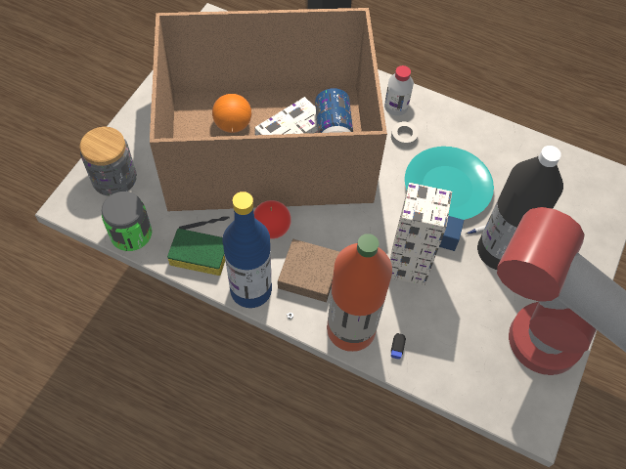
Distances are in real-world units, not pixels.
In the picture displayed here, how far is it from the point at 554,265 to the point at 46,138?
2002 millimetres

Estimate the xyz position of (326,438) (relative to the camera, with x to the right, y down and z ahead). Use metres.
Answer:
(0.037, 0.573, 2.086)

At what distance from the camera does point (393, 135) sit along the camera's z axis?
4.965ft

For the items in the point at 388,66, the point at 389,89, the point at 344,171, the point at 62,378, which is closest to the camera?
the point at 344,171

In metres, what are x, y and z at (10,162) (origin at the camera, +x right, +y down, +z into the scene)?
(-1.025, -0.243, 2.515)

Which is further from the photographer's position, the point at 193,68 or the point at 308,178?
the point at 193,68

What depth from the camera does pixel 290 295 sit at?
1.348 m

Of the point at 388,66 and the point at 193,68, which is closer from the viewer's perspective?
the point at 193,68

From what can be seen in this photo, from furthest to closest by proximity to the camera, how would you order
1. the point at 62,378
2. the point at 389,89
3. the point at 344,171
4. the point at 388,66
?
the point at 388,66
the point at 62,378
the point at 389,89
the point at 344,171

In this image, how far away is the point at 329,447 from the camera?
2.074m

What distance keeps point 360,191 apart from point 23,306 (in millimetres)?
1319

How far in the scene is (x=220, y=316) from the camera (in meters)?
2.260

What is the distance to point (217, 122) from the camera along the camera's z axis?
4.856ft

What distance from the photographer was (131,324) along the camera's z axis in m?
2.236

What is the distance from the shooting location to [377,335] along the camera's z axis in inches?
51.75

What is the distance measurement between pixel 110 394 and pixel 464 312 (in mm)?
1204

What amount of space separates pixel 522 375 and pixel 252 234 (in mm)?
537

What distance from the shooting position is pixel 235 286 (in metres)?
1.274

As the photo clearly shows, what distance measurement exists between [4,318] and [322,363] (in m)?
0.966

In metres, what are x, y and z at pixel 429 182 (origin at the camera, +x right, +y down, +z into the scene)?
(0.232, -0.104, 1.477)

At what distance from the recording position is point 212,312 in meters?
2.266

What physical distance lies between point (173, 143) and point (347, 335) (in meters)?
0.435

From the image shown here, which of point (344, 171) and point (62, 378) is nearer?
point (344, 171)
